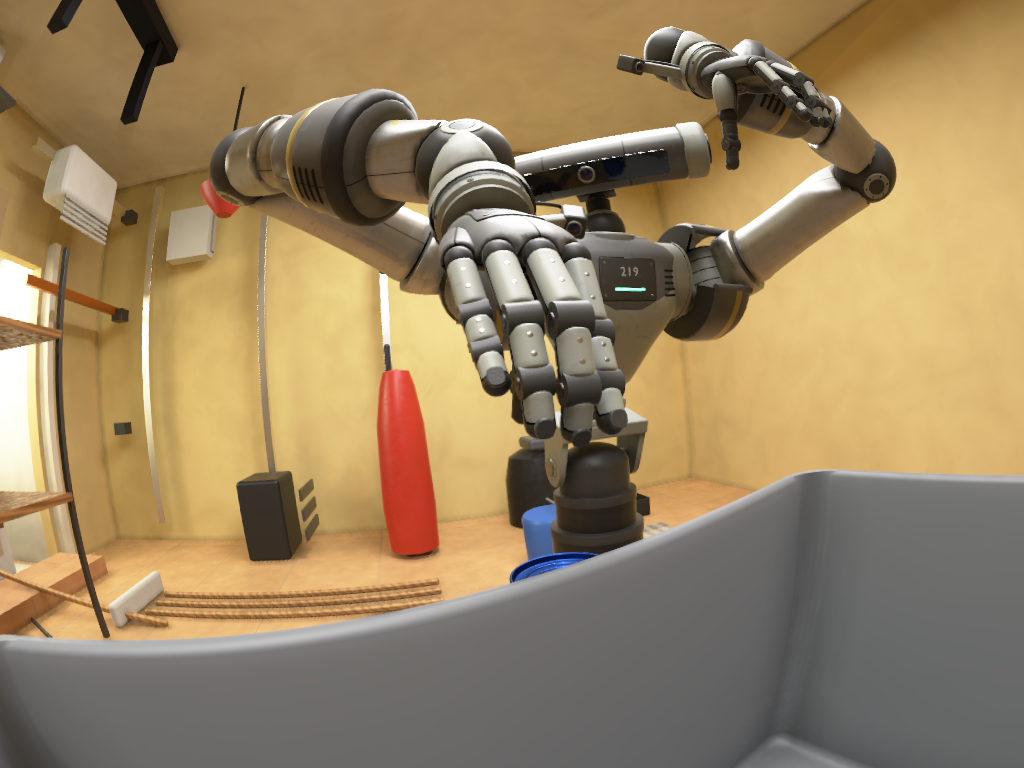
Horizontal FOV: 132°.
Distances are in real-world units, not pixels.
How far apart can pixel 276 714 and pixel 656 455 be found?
430.2 centimetres

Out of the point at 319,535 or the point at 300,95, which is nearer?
the point at 300,95

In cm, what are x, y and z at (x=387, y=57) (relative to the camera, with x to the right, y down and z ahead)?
(-82.5, -216.3, 231.4)

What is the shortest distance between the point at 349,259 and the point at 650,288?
3.354m

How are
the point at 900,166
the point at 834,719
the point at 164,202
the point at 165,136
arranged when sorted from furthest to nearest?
the point at 164,202 > the point at 165,136 > the point at 900,166 > the point at 834,719

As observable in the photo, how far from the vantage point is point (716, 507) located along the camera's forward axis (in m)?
3.079

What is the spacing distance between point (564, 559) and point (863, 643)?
0.591ft

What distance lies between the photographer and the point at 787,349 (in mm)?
2894

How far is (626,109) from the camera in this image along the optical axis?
316.7 cm

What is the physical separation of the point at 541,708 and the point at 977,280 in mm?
2827

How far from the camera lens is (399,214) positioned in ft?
1.613

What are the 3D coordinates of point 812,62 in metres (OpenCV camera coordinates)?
(2.125, -2.274, 2.045)

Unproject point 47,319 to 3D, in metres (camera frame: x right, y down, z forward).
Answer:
(-3.431, -0.476, 1.967)

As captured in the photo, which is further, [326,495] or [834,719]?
[326,495]

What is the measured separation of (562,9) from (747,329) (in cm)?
276.5

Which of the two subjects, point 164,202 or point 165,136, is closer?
point 165,136

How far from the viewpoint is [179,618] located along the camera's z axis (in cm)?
163.0

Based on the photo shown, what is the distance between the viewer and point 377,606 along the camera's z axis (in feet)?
6.346

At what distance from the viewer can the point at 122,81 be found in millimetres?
1636

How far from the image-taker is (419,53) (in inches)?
91.71

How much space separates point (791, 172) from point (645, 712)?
3.563 meters

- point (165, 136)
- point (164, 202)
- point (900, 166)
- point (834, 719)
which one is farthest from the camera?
point (164, 202)

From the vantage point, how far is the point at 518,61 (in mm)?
2526
